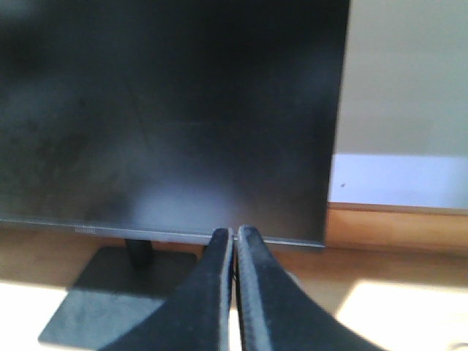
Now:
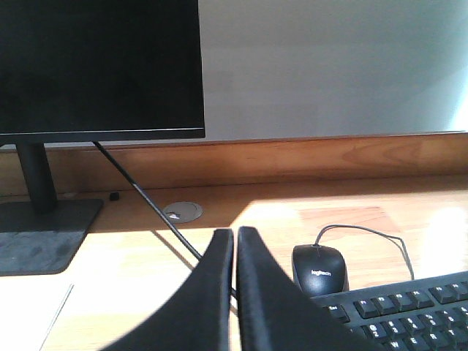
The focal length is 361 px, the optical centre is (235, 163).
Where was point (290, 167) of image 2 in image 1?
[407, 239]
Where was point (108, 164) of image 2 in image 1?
hidden
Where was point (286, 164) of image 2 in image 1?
[402, 235]
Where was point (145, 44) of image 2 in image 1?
[265, 152]
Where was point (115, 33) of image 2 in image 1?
[231, 138]
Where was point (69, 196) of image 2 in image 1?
[163, 242]
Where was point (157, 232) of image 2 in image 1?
hidden
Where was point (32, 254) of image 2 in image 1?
hidden
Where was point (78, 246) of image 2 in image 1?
hidden
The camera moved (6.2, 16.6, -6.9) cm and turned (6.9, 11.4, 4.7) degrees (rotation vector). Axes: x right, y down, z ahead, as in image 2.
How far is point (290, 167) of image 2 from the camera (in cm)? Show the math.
Match in image 1: (407, 239)
Lens distortion: small
With the camera's turn undone = (407, 239) rotated by (-6.9, -11.4, -4.7) degrees = (336, 267)
Parallax in y = 267 - 167 = 100 px
Pixels from centre = 267 - 163 = 104 px
Depth = (focal length * move down - pixels from centre * move ahead) / parallax = (361 * 16.6 - 104 * (-6.9)) / 100 = (5992.6 - (-717.6)) / 100 = 6710.2 / 100 = 67.1 cm
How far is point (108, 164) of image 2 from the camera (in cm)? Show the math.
Match in image 1: hidden, so can't triangulate
Depth by eye: about 63.8 cm
